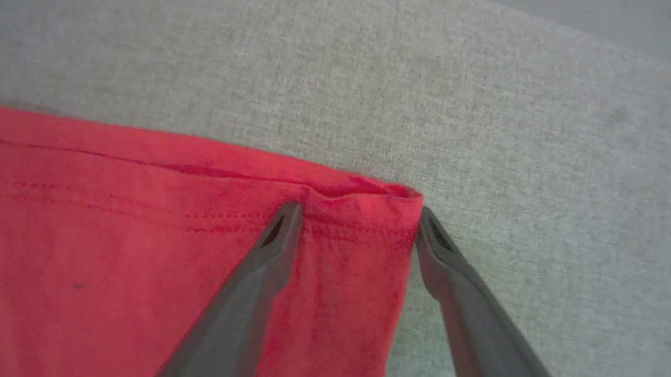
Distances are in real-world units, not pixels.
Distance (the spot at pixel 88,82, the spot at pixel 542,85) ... 0.201 metres.
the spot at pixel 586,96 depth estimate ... 0.121 metres.
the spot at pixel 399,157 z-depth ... 0.119 metres.
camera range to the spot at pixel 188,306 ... 0.114 metres.
